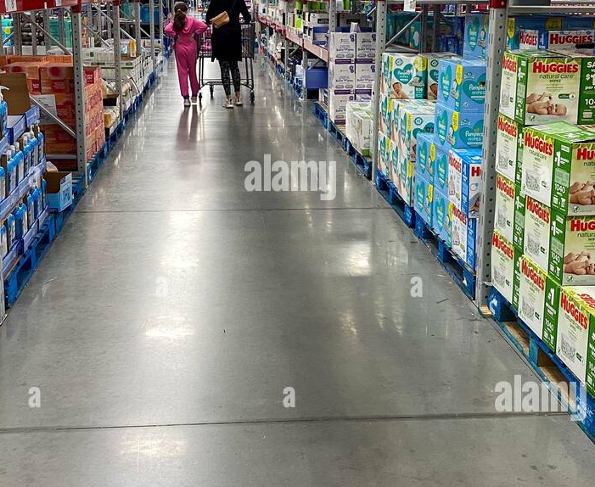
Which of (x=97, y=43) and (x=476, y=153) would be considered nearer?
(x=476, y=153)

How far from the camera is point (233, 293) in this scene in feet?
16.1

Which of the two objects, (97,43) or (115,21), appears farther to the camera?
(97,43)

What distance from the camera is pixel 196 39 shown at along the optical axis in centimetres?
1278

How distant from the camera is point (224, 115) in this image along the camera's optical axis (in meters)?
12.0

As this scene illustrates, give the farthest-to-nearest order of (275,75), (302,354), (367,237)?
(275,75), (367,237), (302,354)

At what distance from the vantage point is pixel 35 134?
560 centimetres

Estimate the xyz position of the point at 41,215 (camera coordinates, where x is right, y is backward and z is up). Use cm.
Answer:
(-176, -559, 19)

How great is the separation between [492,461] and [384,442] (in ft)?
1.37

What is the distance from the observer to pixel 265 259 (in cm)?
556

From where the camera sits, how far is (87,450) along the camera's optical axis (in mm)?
3186

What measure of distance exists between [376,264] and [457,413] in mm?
2055

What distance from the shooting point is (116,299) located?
482 centimetres

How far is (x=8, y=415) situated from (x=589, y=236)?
255 cm

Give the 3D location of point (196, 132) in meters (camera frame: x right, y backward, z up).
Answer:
(-1.31, -10.49, 1.43)

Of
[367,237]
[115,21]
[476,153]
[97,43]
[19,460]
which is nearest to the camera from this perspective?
[19,460]

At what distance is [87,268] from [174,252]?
24.5 inches

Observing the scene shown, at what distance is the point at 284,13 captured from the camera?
15984 millimetres

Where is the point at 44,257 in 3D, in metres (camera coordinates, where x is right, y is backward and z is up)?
(-1.73, -5.59, -0.09)

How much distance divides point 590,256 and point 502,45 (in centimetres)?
142

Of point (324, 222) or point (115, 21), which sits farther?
point (115, 21)

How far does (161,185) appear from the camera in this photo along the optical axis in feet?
25.2

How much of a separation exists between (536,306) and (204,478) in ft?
5.72
